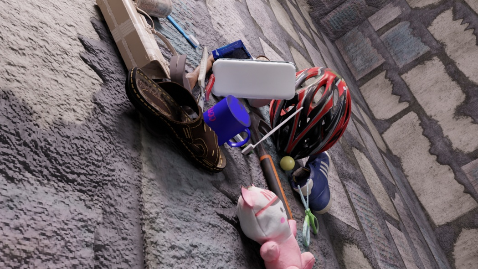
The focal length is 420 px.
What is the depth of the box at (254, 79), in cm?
107.8
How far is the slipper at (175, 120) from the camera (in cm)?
75.9
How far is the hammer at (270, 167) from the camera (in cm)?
103.7
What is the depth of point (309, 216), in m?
1.019
